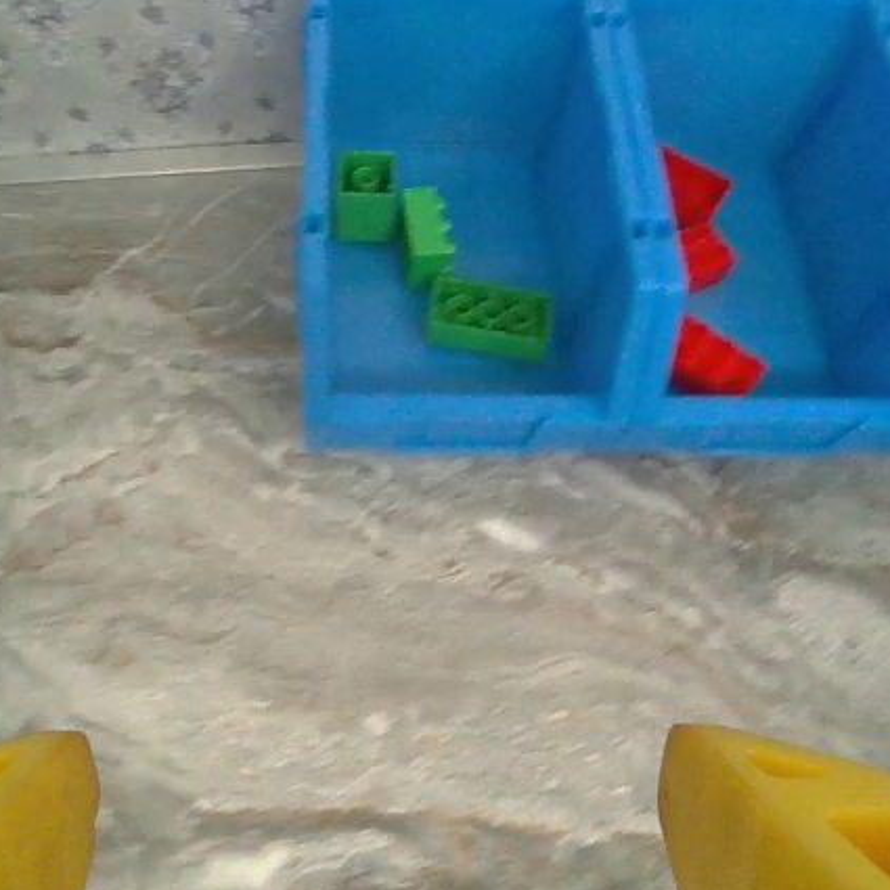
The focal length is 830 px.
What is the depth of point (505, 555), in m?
0.41
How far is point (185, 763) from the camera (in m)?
0.36
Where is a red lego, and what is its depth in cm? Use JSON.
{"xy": [715, 365], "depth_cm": 43.2}
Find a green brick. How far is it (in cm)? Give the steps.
Position in the image: (472, 317)
Edge pixels: (430, 307), (551, 329)
Size in pixels = sqrt((551 - 430)^2 + (329 - 307)^2) = 123 px
True size ≈ 6.7 cm
Distance = focal length * true size / size in pixels = 830 * 6.7 / 123 = 45.2 cm
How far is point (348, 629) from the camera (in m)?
0.39
